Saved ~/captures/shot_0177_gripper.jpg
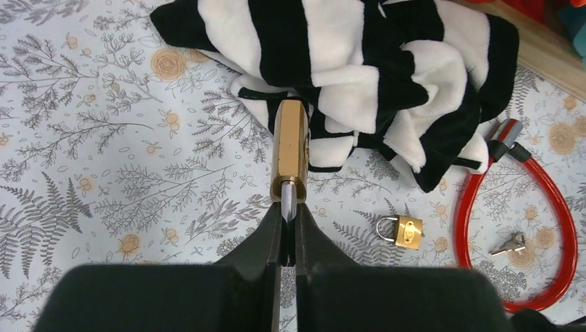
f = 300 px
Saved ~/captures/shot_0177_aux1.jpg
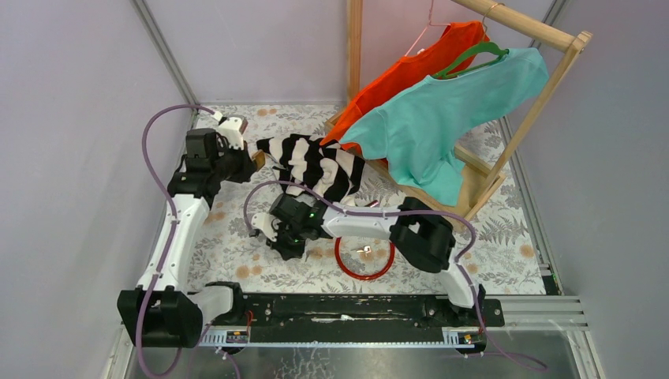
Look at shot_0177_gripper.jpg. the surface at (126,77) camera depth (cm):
34.0
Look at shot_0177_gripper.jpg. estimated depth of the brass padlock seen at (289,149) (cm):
12.7
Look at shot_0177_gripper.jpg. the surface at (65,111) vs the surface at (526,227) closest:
surface at (65,111)
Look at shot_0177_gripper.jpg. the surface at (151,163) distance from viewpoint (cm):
33.6
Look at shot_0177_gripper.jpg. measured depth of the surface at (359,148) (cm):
37.1
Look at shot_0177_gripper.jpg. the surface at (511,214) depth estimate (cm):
39.3
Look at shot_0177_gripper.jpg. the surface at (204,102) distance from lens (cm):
34.9
